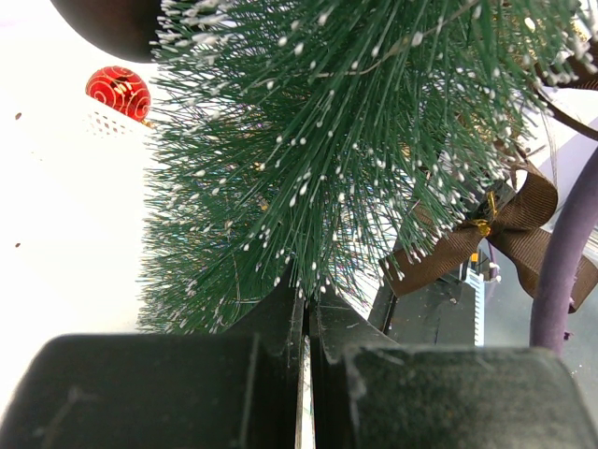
Seen from the camera, the red bauble at x=118, y=92 lies at a depth of 460 millimeters.
Measured in 3D, the distance from the red bauble at x=118, y=92 to the spot at pixel x=313, y=296 is 469 millimeters.
Checking the spot at pixel x=43, y=220 against the spot at pixel x=15, y=53, the farther from the camera turns out to be the spot at pixel x=15, y=53.
